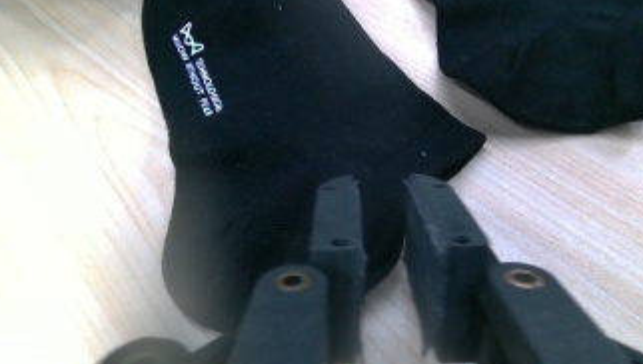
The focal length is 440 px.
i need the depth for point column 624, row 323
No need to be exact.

11 centimeters

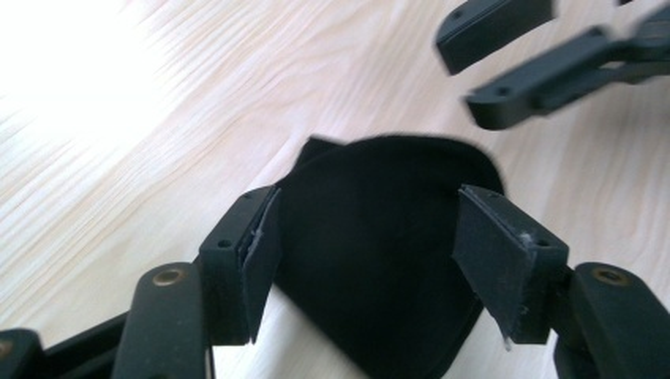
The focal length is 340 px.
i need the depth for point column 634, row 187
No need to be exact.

17 centimeters

